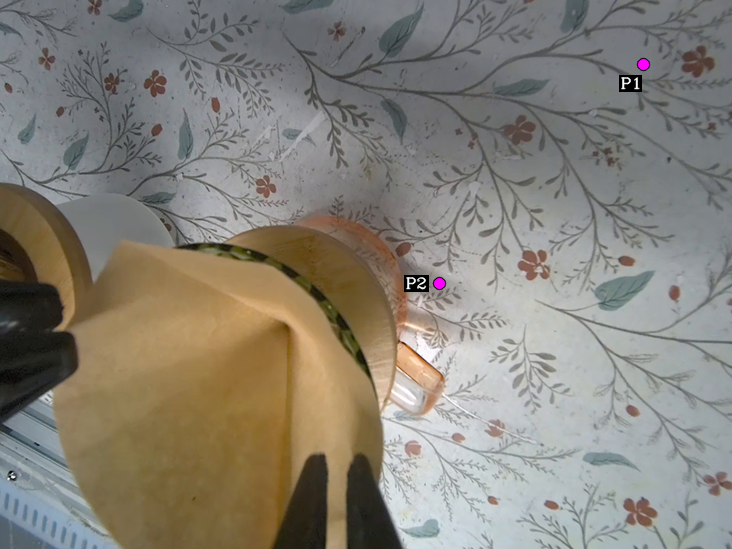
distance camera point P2 Approximately 24.3 centimetres.
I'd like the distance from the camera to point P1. Roughly 21.0 centimetres.
